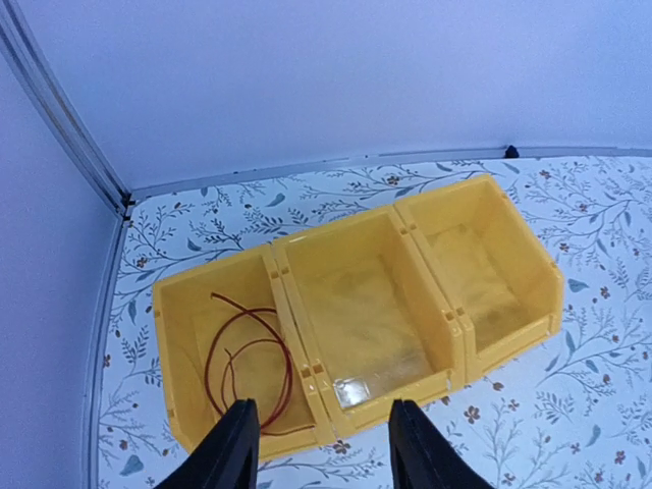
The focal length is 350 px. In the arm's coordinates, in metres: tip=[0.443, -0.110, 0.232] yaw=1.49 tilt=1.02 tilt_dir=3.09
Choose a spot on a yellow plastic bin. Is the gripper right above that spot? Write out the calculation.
Yellow plastic bin: at (499, 279)
Spot straight below the gripper: (336, 430)
Error right in the image ≈ 0.184 m
Error up in the image ≈ 0.146 m
Image right, in the arm's axes = (cos(yaw), sin(yaw)) = (cos(1.49), sin(1.49)) = (0.081, 0.997)
Image up, in the arm's axes = (-sin(yaw), cos(yaw)) = (-0.997, 0.081)
Move = error right · image right + error up · image up = 0.184 · (0.081, 0.997) + 0.146 · (-0.997, 0.081) = (-0.131, 0.195) m
New position = tip + move = (0.443, -0.110) + (-0.131, 0.195) = (0.312, 0.085) m
Distance to move = √((-0.131)² + 0.195²) = 0.235 m
Lined up (within 0.02 m)? 0.235 ≥ 0.02, so no
